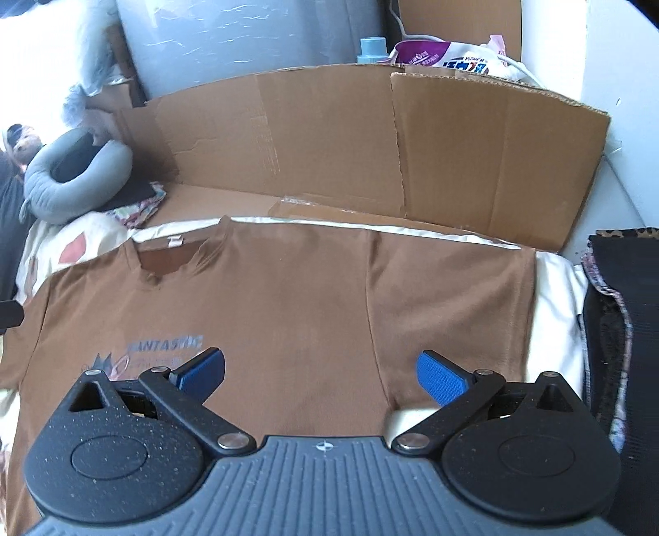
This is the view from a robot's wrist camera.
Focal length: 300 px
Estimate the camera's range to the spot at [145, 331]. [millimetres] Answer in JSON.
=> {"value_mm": 344}
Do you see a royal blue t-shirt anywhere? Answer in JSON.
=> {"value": false}
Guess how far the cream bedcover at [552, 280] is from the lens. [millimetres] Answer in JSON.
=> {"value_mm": 293}
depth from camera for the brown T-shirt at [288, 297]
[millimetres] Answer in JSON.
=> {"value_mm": 346}
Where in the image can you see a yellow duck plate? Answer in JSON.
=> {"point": null}
